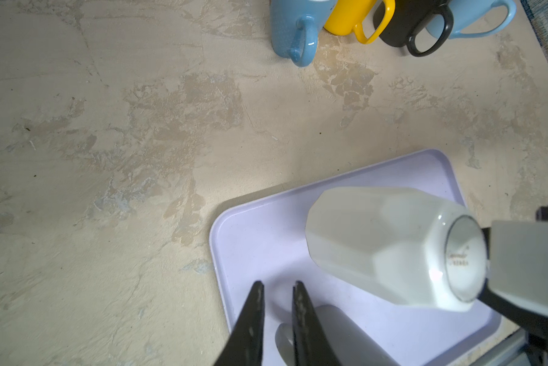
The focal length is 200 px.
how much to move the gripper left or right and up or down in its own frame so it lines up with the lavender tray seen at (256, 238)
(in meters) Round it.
left: 0.03 m / down: 0.09 m

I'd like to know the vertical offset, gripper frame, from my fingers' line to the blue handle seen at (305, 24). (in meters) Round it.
up: 0.13 m

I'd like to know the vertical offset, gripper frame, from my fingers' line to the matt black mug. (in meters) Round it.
up: 0.15 m

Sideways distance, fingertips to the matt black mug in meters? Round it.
right: 0.20 m

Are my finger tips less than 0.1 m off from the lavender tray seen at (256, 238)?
no

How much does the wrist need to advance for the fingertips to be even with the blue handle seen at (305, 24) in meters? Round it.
approximately 0.21 m

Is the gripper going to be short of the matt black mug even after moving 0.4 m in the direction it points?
no

